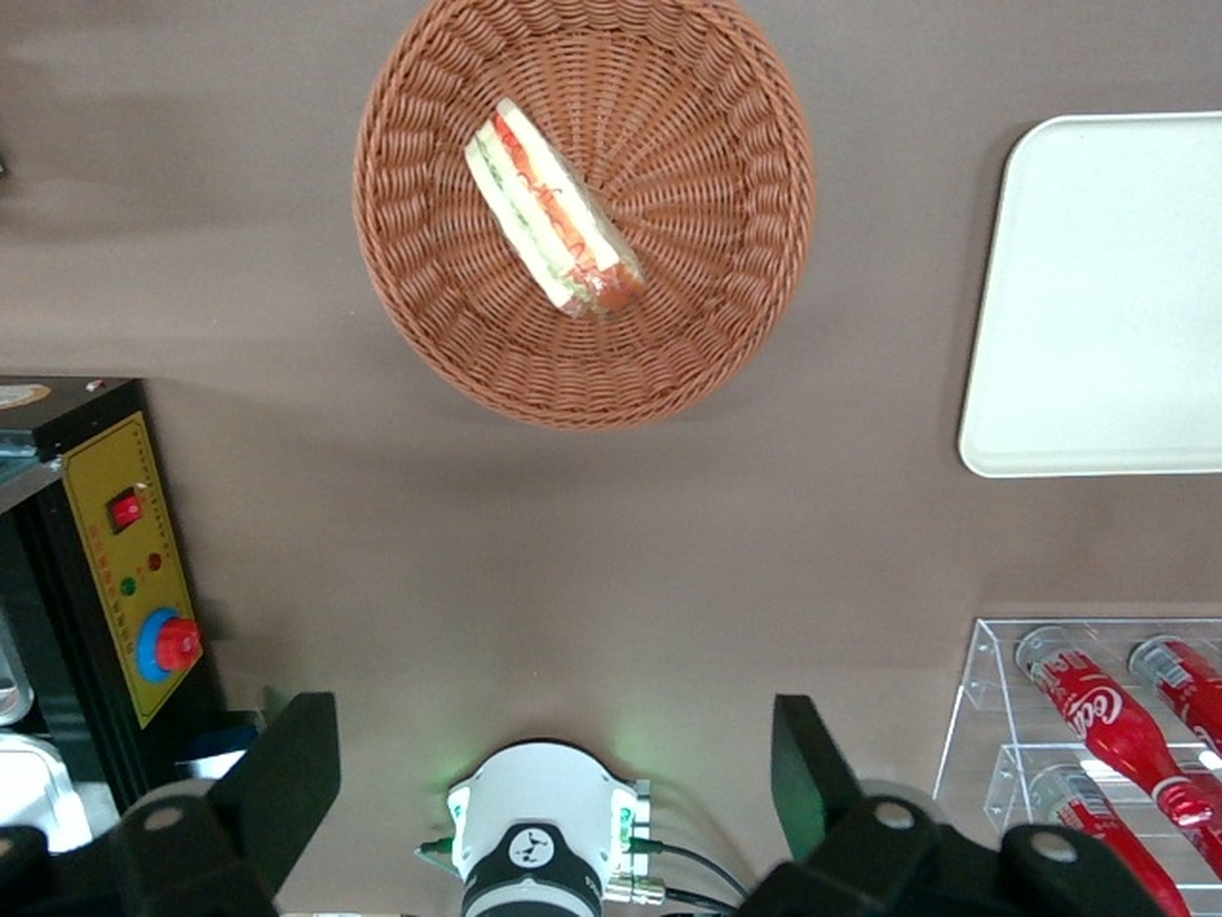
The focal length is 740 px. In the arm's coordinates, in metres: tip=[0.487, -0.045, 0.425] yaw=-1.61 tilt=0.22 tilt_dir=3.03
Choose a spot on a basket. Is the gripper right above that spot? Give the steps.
Basket: pixel (430, 306)
Spot straight below the gripper: (603, 330)
Offset right in the image ~ -0.120 m
Offset up in the image ~ 0.022 m
Image right, in the arm's axes = (cos(yaw), sin(yaw)) = (cos(-1.61), sin(-1.61)) = (-0.039, -0.999)
Image up, in the arm's axes = (-sin(yaw), cos(yaw)) = (0.999, -0.039)
Move = offset right * image right + offset up * image up = -0.120 * (-0.039, -0.999) + 0.022 * (0.999, -0.039) = (0.027, 0.119) m
New position = tip + move = (0.487, -0.045) + (0.027, 0.119) = (0.514, 0.074) m
Length of the move = sqrt(0.027**2 + 0.119**2) = 0.122 m
Lined up (within 0.02 m)? 0.122 >= 0.02, so no
